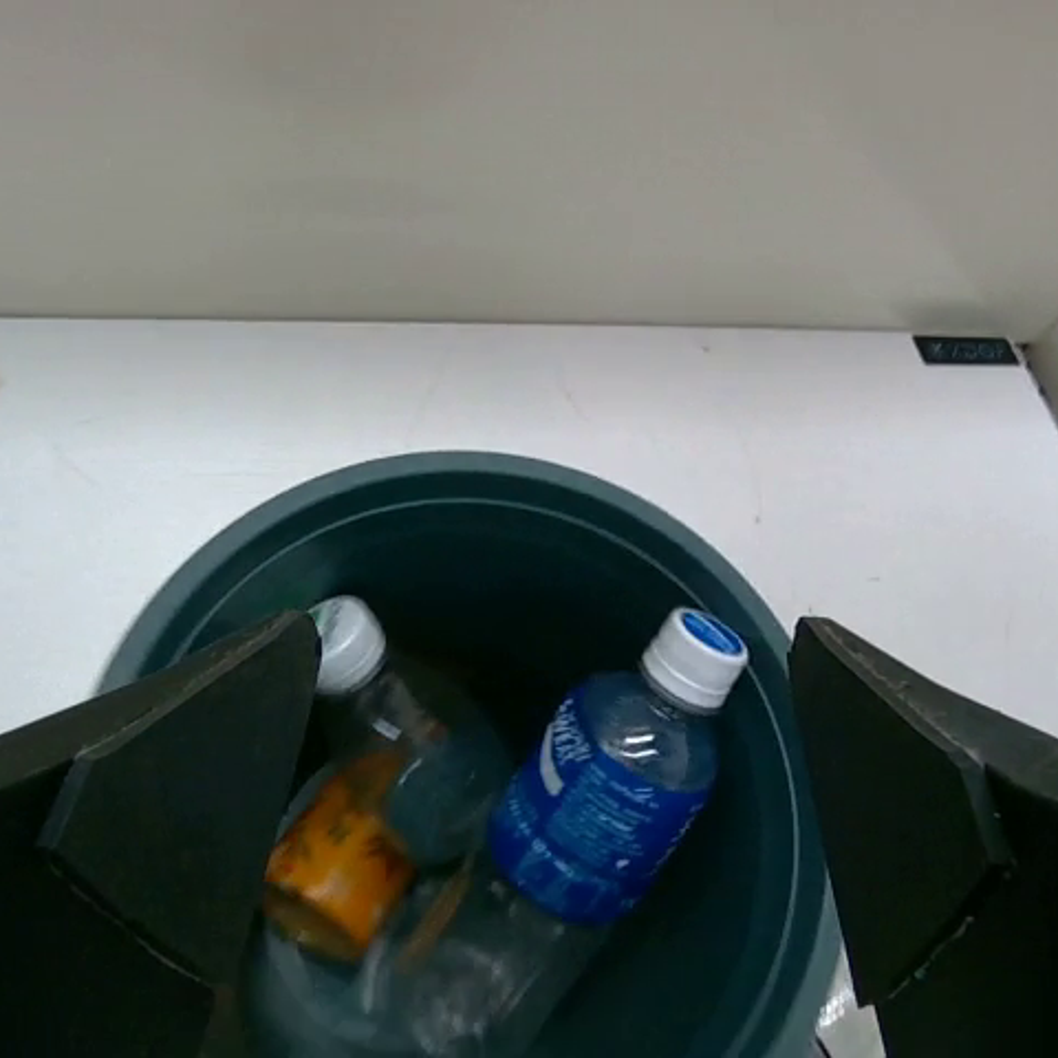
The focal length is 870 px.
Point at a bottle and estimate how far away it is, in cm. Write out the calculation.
Location: (413, 783)
Opposite edges: (365, 948), (414, 666)
Size in pixels = sqrt((414 - 365)^2 + (948 - 666)^2) = 286 px
True size: about 12.3 cm
Depth = focal length * true size / size in pixels = 870 * 12.3 / 286 = 37.4 cm
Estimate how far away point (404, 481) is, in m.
0.305
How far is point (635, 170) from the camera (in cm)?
56.1
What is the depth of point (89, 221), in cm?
52.6
